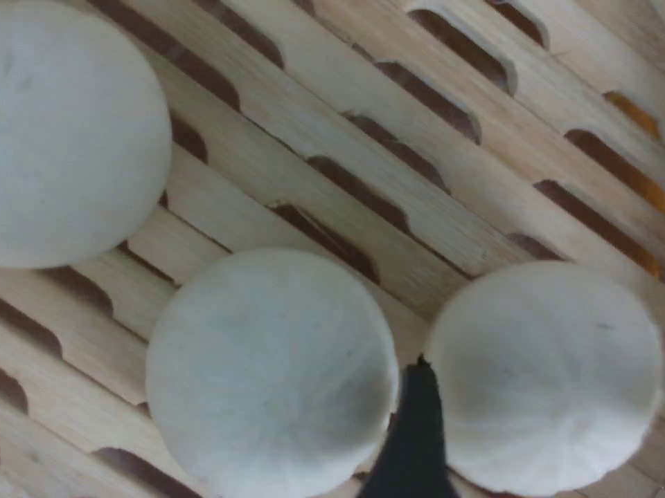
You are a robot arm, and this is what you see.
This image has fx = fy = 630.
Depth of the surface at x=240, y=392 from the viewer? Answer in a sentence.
The surface at x=240, y=392 sits 0.119 m from the camera.

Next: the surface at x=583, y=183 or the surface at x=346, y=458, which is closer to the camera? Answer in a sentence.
Weighing the surface at x=583, y=183 against the surface at x=346, y=458 for camera distance, the nearer is the surface at x=346, y=458.

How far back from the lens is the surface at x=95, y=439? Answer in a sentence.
Measured from the camera, the surface at x=95, y=439 is 0.147 m away.

